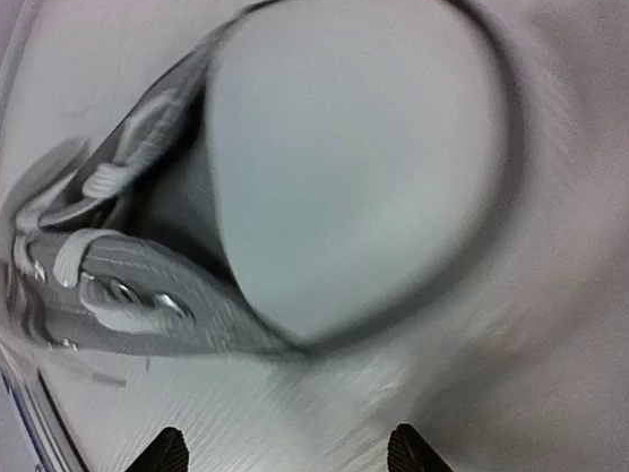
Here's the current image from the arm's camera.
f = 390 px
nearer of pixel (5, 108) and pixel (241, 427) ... pixel (241, 427)
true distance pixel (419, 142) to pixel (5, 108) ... 0.455 meters
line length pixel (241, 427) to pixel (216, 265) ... 0.060 meters
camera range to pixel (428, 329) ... 0.094 meters
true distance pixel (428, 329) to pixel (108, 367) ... 0.170 meters
